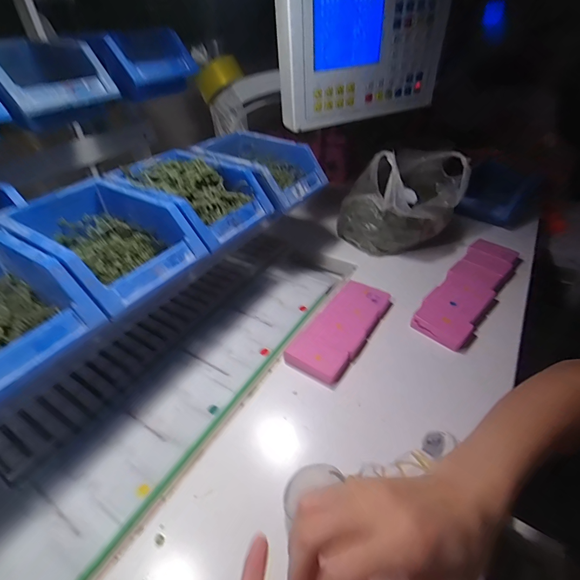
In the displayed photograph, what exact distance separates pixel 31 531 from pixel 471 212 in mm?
799

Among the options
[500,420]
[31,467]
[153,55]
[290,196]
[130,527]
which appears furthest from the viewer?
[153,55]

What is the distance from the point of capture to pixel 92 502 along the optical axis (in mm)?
304

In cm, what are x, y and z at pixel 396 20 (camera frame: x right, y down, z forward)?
(14.8, -37.4, 46.5)

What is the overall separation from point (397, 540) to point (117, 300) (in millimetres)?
277

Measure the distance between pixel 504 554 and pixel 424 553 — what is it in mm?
245

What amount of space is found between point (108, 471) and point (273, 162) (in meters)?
0.476

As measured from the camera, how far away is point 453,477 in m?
0.213

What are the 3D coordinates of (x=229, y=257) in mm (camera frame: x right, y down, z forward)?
(-110, -58, 610)

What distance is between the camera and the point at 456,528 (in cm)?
17.8

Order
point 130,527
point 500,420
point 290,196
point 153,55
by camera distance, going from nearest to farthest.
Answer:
1. point 500,420
2. point 130,527
3. point 290,196
4. point 153,55

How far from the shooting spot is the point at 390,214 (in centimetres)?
56.5

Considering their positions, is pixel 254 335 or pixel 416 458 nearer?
pixel 416 458

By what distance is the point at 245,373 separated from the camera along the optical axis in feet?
1.344

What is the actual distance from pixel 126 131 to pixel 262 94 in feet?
0.895

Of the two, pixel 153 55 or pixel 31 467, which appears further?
pixel 153 55

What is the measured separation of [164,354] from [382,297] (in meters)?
0.319

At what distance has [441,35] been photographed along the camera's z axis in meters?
0.498

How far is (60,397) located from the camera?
0.399 m

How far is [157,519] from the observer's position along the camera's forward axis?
0.977 feet

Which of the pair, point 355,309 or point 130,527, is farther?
point 355,309

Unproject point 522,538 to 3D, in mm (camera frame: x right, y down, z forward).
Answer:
(220, 235, 317)

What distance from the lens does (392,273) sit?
0.591 metres
